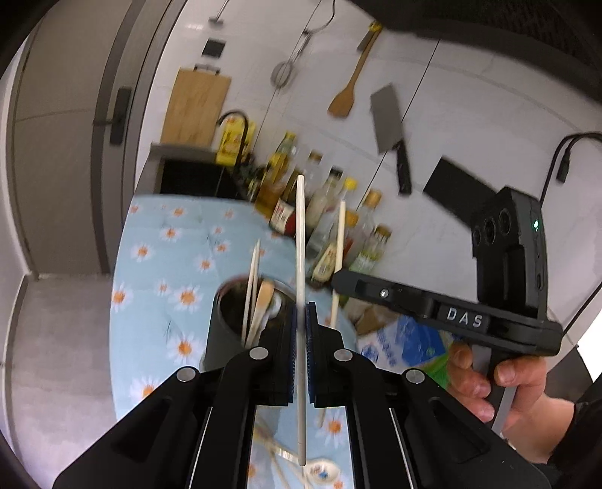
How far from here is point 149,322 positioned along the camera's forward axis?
30.7cm

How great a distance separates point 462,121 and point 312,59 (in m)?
0.712

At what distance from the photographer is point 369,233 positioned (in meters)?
0.483

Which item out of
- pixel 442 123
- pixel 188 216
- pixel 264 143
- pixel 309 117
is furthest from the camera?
pixel 264 143

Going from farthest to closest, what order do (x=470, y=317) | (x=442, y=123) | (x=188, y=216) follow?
(x=188, y=216) > (x=442, y=123) > (x=470, y=317)

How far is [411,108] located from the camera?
414 mm

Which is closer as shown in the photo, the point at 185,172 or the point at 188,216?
the point at 188,216

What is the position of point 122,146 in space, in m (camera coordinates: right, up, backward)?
(-0.856, 0.500, -0.774)

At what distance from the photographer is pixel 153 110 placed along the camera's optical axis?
29.29 inches

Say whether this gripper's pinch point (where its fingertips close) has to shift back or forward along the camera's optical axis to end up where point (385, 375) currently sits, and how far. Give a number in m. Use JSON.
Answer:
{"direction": "back", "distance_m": 0.061}

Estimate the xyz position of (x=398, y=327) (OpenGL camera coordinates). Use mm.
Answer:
(182, -143, -399)

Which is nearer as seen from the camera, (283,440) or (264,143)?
(283,440)

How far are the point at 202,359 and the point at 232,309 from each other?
0.130m

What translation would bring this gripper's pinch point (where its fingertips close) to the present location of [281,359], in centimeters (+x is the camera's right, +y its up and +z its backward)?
(-0.8, -0.5, 5.1)

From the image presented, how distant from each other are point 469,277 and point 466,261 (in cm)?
2.8

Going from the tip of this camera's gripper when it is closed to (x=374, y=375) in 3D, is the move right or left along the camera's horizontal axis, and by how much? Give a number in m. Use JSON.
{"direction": "right", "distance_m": 0.024}

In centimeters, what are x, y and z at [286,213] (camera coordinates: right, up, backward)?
(-4.5, 10.6, -64.6)

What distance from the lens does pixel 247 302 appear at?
0.257 meters

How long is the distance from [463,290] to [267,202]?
0.606m

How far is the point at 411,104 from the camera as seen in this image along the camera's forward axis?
1.353 ft

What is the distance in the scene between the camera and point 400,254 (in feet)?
1.530

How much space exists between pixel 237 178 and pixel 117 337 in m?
0.817

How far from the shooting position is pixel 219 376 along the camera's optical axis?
7.2 cm

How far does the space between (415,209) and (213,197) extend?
0.964m

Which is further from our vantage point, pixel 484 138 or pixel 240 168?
pixel 240 168

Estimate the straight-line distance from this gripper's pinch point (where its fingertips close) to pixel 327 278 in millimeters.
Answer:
403

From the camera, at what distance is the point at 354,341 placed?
0.451 metres
